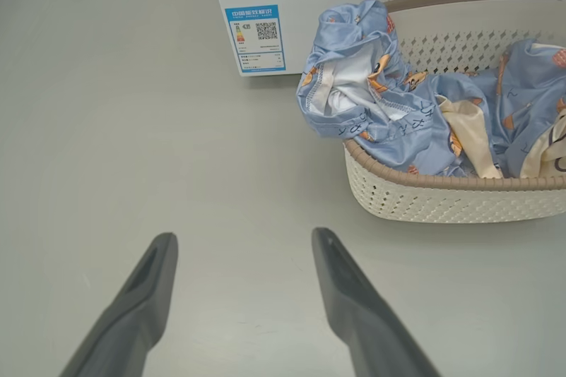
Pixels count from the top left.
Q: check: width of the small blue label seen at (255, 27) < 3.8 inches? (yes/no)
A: yes
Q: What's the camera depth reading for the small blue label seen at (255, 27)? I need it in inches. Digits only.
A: 17.5
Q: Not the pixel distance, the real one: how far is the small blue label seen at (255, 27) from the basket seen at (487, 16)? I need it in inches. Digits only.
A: 10.4
